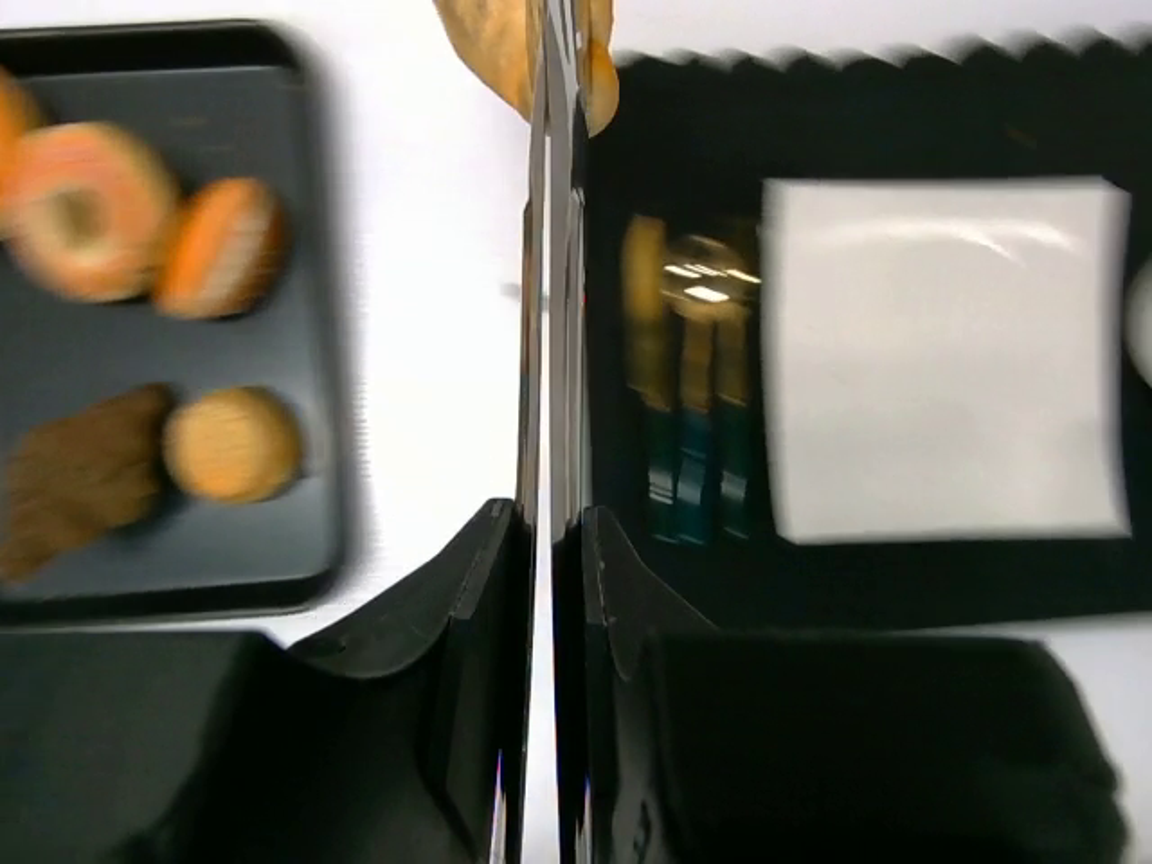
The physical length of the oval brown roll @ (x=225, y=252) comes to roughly 0.083 m.
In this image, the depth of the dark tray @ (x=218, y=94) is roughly 0.416 m.
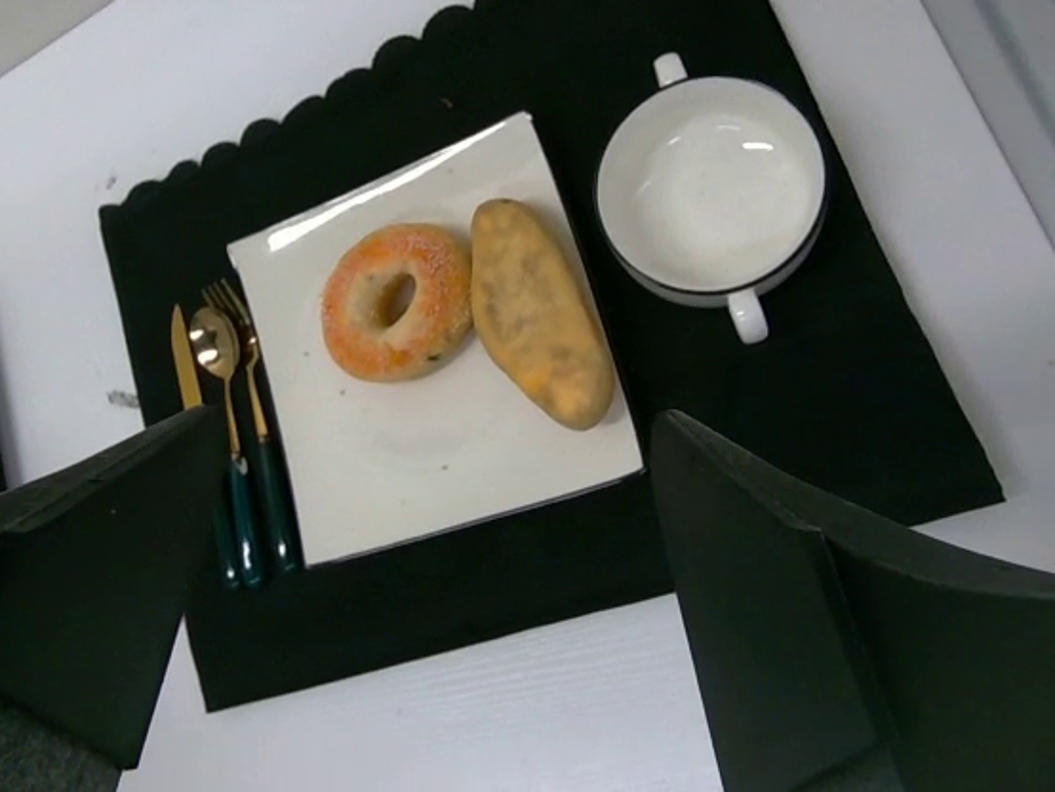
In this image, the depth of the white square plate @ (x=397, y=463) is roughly 0.437 m.
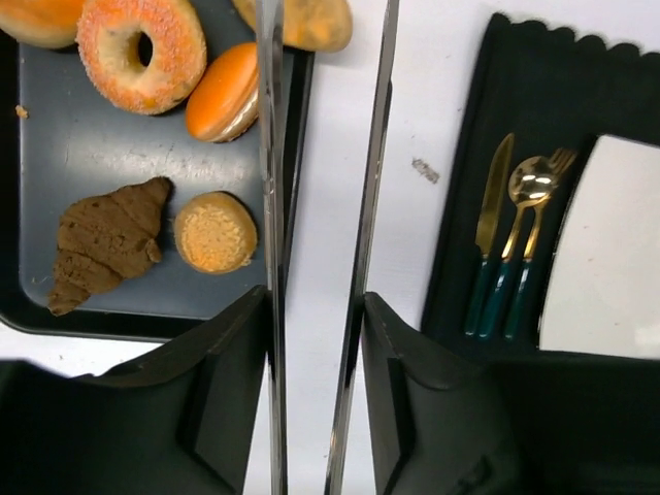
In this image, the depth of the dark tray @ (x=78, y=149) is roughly 0.327 m.
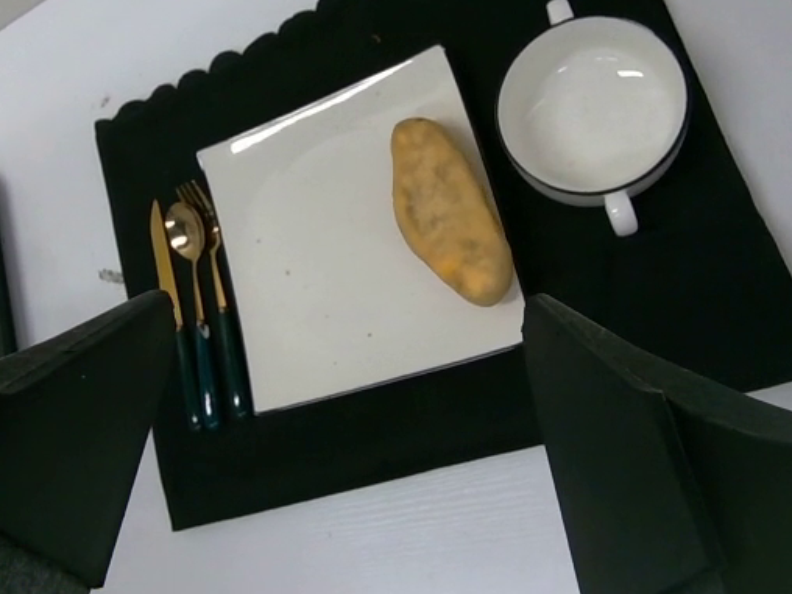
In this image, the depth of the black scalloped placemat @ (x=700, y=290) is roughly 0.355 m.
